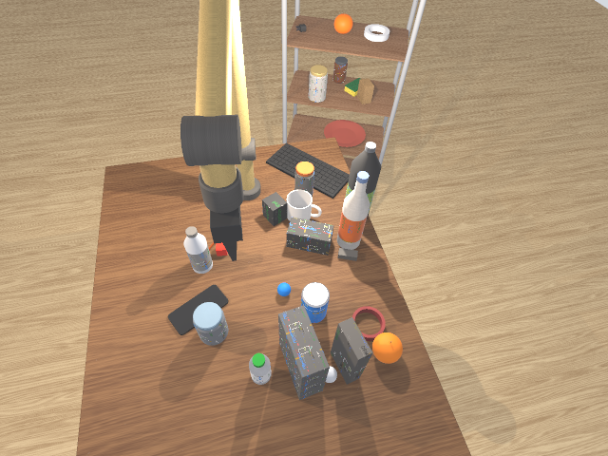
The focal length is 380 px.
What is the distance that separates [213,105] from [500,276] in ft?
7.141

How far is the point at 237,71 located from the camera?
0.997 meters

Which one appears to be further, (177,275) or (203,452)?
(177,275)

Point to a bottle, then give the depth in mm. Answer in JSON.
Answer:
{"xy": [198, 251], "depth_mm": 1060}

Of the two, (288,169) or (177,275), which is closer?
(177,275)

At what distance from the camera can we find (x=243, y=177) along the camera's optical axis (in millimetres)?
1265

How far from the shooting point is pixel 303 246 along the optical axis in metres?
1.200

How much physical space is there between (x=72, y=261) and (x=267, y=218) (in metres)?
1.530

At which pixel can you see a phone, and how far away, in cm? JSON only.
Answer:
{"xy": [186, 310], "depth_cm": 107.3}

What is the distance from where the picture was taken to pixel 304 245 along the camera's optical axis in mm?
1194

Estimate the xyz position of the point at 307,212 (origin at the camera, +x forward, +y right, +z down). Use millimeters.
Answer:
(1243, 11, -51)

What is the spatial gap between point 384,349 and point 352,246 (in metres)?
0.352

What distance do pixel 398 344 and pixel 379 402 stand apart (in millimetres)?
150

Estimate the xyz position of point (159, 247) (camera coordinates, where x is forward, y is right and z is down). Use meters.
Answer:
(1.204, -0.458, 0.062)

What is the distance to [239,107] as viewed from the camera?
3.512 ft

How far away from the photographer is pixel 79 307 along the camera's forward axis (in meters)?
2.029

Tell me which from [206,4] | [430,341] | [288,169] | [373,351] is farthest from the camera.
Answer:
[430,341]

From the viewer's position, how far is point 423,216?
249.4 cm

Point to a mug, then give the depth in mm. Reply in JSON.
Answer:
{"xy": [300, 201], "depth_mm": 1309}

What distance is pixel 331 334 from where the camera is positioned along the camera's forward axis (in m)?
1.054
